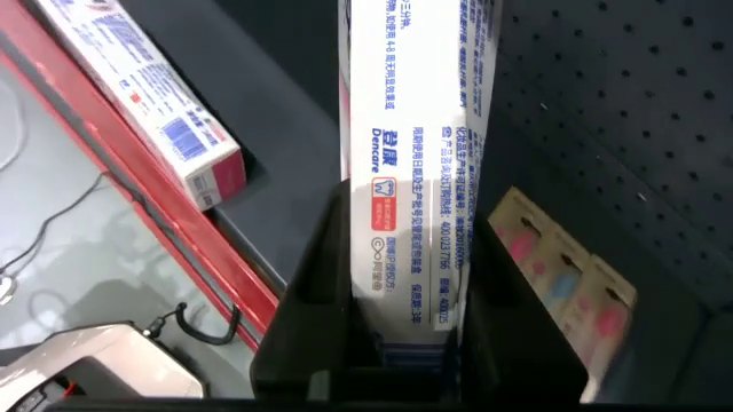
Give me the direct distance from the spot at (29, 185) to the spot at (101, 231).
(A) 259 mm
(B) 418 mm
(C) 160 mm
A
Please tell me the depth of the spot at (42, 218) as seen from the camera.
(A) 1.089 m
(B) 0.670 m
A
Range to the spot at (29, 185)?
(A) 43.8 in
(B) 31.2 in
A
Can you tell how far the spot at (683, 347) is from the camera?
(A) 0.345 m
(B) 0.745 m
A
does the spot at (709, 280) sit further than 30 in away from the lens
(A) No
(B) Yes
A
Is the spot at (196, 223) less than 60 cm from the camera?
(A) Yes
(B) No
A
